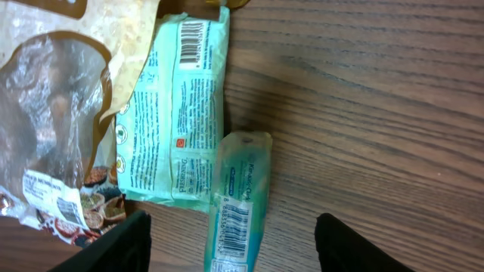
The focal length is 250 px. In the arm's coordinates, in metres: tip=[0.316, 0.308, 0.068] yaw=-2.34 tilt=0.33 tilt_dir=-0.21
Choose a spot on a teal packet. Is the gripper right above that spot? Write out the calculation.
Teal packet: at (240, 181)
Where the gripper would land: (248, 200)
Error right in the image ≈ -0.004 m
Error up in the image ≈ 0.009 m
Image right, in the arm's axes = (cos(yaw), sin(yaw)) = (cos(-2.34), sin(-2.34)) = (-0.696, -0.718)
Image up, in the arm's axes = (-sin(yaw), cos(yaw)) = (0.718, -0.696)
Move = error right × image right + error up × image up = -0.004 × (-0.696, -0.718) + 0.009 × (0.718, -0.696) = (0.009, -0.003) m
Goal = tip + move = (0.316, 0.308) + (0.009, -0.003) = (0.325, 0.305) m
Length of the move = √(0.009² + (-0.003)²) = 0.009 m
Lined up (within 0.02 m)? 0.009 < 0.02, so yes
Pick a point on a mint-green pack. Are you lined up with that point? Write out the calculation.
Mint-green pack: at (170, 118)
Where the gripper would land: (248, 200)
Error right in the image ≈ -0.054 m
Error up in the image ≈ 0.036 m
Image right, in the arm's axes = (cos(yaw), sin(yaw)) = (cos(-2.34), sin(-2.34)) = (-0.696, -0.718)
Image up, in the arm's axes = (-sin(yaw), cos(yaw)) = (0.718, -0.696)
Move = error right × image right + error up × image up = -0.054 × (-0.696, -0.718) + 0.036 × (0.718, -0.696) = (0.063, 0.014) m
Goal = tip + move = (0.316, 0.308) + (0.063, 0.014) = (0.379, 0.322) m
Length of the move = √(0.063² + 0.014²) = 0.065 m
Lined up (within 0.02 m)? 0.065 ≥ 0.02, so no
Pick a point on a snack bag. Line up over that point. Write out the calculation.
Snack bag: at (74, 45)
Where the gripper would land: (248, 200)
Error right in the image ≈ -0.112 m
Error up in the image ≈ 0.080 m
Image right, in the arm's axes = (cos(yaw), sin(yaw)) = (cos(-2.34), sin(-2.34)) = (-0.696, -0.718)
Image up, in the arm's axes = (-sin(yaw), cos(yaw)) = (0.718, -0.696)
Move = error right × image right + error up × image up = -0.112 × (-0.696, -0.718) + 0.080 × (0.718, -0.696) = (0.135, 0.025) m
Goal = tip + move = (0.316, 0.308) + (0.135, 0.025) = (0.451, 0.333) m
Length of the move = √(0.135² + 0.025²) = 0.137 m
Lined up already (within 0.02 m)? 0.137 ≥ 0.02, so no
